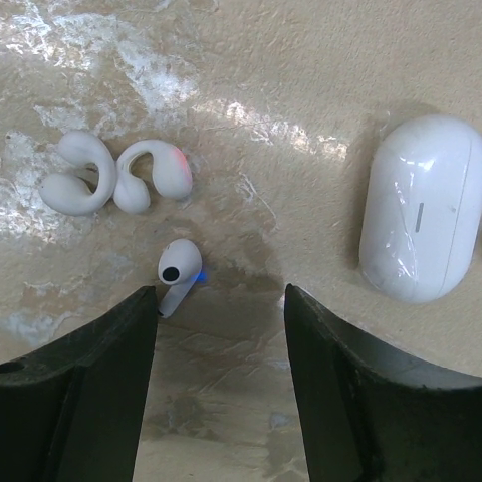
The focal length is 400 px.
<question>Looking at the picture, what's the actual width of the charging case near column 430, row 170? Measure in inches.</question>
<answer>1.5</answer>
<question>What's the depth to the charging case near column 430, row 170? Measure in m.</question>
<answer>0.128</answer>
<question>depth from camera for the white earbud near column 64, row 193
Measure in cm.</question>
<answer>12.6</answer>
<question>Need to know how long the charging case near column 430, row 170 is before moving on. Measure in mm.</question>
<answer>64</answer>
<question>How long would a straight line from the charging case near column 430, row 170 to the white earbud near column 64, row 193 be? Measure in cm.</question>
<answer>11.8</answer>
